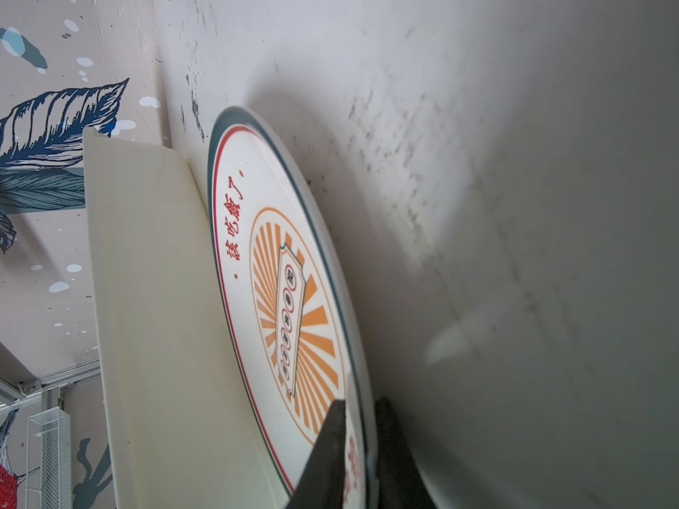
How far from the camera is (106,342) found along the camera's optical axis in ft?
0.64

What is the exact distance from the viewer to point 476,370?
60mm

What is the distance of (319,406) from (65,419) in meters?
0.98

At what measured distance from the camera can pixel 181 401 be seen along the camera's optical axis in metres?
0.20

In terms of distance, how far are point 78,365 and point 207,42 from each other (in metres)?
1.00

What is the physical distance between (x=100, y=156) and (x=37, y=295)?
21.75 inches

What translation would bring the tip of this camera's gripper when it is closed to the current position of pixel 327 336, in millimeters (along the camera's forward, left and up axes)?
(15, 10, 20)

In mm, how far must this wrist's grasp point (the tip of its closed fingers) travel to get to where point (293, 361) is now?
59

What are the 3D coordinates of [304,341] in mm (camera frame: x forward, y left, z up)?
(132, 15, -37)

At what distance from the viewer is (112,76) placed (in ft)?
1.37

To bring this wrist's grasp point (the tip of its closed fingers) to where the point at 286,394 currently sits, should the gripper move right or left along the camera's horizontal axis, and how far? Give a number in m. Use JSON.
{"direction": "left", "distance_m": 0.035}

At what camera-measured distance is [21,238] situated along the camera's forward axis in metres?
0.54

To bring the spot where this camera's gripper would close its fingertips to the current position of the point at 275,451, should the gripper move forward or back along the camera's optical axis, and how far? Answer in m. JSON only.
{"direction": "forward", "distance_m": 0.087}

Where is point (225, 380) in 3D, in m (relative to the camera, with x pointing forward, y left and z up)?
(0.217, 0.082, -0.086)

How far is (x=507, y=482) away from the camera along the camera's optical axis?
59 mm

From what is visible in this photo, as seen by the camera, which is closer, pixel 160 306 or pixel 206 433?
pixel 206 433

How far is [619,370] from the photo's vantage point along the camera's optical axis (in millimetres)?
39

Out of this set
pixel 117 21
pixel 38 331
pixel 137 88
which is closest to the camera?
pixel 117 21

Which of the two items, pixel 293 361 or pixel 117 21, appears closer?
pixel 293 361

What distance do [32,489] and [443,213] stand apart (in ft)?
3.67

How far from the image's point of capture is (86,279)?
66.3cm

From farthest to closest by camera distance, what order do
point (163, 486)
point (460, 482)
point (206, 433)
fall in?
point (206, 433), point (163, 486), point (460, 482)

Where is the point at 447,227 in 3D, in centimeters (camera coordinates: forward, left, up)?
(6.0, -2.3, 0.5)

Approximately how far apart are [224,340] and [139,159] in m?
0.21

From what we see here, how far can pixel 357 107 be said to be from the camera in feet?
0.25

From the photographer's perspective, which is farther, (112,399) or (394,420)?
(112,399)

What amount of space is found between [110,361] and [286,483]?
128mm
